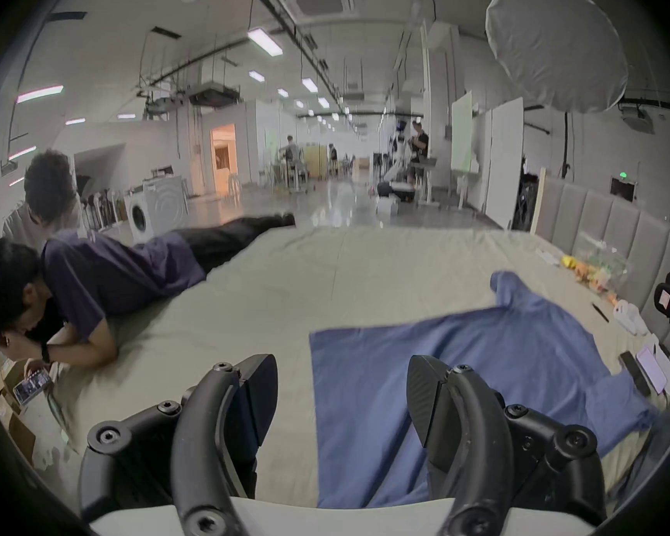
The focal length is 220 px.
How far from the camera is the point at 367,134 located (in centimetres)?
617.9

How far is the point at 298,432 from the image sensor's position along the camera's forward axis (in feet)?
0.822

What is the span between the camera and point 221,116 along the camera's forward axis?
550.6 cm

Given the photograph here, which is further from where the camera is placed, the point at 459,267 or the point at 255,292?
the point at 459,267

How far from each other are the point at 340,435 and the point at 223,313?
38.6 cm

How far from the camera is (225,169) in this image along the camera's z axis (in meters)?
6.286

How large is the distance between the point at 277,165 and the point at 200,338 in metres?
6.795

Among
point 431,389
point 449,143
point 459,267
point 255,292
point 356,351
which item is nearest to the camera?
point 431,389

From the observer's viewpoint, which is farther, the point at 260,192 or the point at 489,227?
the point at 260,192

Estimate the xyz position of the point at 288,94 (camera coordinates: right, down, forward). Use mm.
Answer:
(-1602, -5749, 5745)

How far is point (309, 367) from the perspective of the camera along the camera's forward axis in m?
0.356

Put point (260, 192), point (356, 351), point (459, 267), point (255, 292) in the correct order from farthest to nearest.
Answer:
point (260, 192) > point (459, 267) > point (255, 292) > point (356, 351)

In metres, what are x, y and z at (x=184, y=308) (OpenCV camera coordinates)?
(-0.400, 0.111, 0.496)

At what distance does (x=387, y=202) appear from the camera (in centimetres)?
314.8

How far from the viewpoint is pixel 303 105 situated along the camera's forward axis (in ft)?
19.611

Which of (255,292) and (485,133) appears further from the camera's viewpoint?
(485,133)

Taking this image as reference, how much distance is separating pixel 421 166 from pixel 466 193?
3.820ft

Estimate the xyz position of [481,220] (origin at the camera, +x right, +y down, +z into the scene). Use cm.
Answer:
(229.6, -73.3, 292.3)

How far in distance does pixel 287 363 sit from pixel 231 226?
735 mm

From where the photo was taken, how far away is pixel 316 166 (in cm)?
646.1

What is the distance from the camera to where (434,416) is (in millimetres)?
61

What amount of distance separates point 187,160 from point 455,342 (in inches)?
317.46

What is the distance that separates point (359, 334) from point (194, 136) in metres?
8.242
